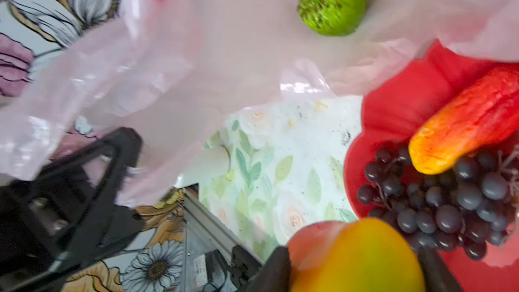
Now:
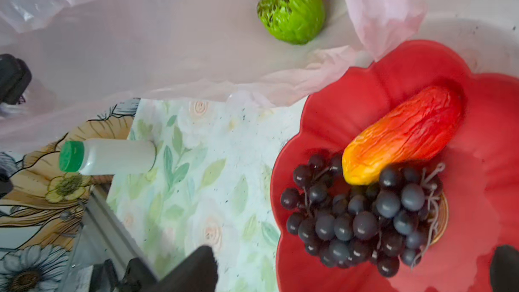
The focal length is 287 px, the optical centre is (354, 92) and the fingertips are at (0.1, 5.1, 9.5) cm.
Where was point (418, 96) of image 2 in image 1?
[484, 80]
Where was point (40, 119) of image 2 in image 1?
[157, 173]
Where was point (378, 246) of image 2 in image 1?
[462, 231]
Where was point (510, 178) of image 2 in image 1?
out of view
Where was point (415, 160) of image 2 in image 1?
[488, 144]
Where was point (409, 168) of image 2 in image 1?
[484, 154]
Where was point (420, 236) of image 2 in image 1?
[506, 219]
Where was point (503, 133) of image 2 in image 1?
out of view
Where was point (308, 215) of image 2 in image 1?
[387, 208]
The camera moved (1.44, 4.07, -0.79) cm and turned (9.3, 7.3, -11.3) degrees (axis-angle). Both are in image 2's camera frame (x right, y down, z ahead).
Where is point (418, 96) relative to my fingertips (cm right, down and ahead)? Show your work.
Same point in image 1: (484, 80)
Lens distortion: small
Corrected for the turn = (484, 80) rotated by (-9.3, -7.3, 11.3) degrees = (439, 147)
Parallax in y = 147 - 96 = 51 px
Pixels from centre = 147 - 92 = 55 px
Depth = (focal length · move down - pixels from centre · move ahead) / parallax = (287 · 4.07 - 55 · (-0.79)) / 51 = (1168.09 - (-43.45)) / 51 = 1211.54 / 51 = 23.8 cm
Right of the camera = (x - centre x) · depth / focal length = (418 - 354) · 23.8 / 287 = 5.3 cm
Down from the camera = (y - centre y) · depth / focal length = (96 - 92) · 23.8 / 287 = 0.3 cm
From the fingertips = (right, down, depth) - fingertips = (5.3, 0.3, 23.8) - (0.1, 5.1, 9.5) = (5.2, -4.8, 14.3) cm
Between the fingers? no
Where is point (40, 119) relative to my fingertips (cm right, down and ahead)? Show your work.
Same point in image 1: (157, 173)
Lens distortion: small
Corrected for the turn = (157, 173) rotated by (-9.3, -7.3, 11.3) degrees = (65, 186)
Parallax in y = 186 - 119 = 67 px
Pixels from centre = 186 - 92 = 94 px
Depth = (focal length · move down - pixels from centre · move ahead) / parallax = (287 · 4.07 - 94 · (-0.79)) / 67 = (1168.09 - (-74.26)) / 67 = 1242.35 / 67 = 18.5 cm
Right of the camera ≈ -20.3 cm
Down from the camera ≈ 1.6 cm
From the fingertips = (right, down, depth) - fingertips = (-20.3, 1.6, 18.5) - (0.1, 5.1, 9.5) = (-20.4, -3.5, 9.0) cm
Between the fingers? no
